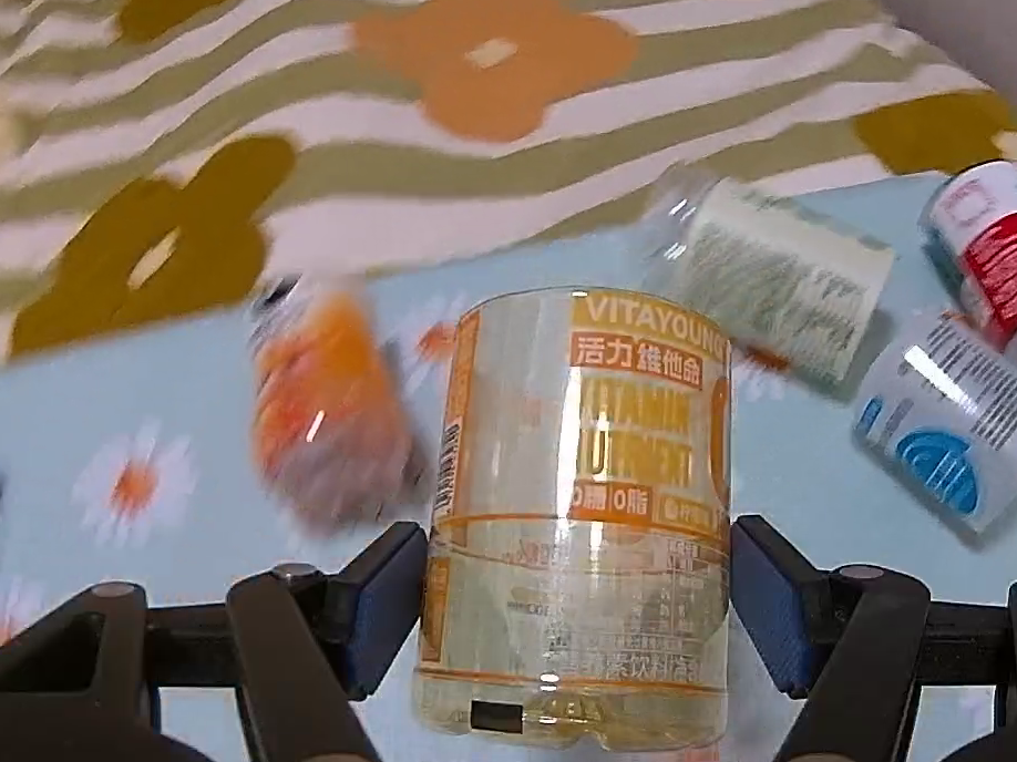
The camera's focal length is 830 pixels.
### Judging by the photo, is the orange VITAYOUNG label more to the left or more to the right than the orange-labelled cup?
right

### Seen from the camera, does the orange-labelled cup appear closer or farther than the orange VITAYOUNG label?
farther

